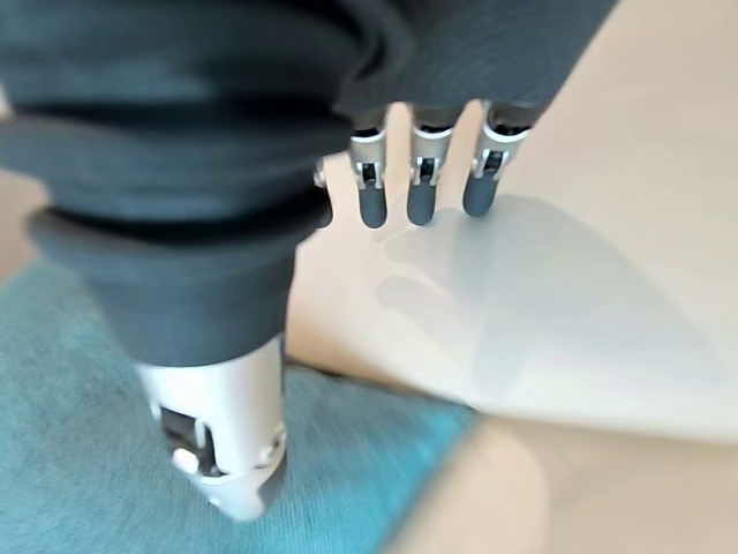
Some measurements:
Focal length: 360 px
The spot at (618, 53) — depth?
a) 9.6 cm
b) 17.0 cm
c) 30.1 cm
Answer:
b
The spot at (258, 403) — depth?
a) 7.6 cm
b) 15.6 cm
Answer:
a
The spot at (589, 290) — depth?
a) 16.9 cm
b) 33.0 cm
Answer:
a
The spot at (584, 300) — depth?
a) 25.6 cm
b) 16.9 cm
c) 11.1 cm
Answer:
b
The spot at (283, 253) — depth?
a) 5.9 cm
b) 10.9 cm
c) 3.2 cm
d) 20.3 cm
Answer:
a
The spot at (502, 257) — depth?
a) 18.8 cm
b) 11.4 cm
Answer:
a
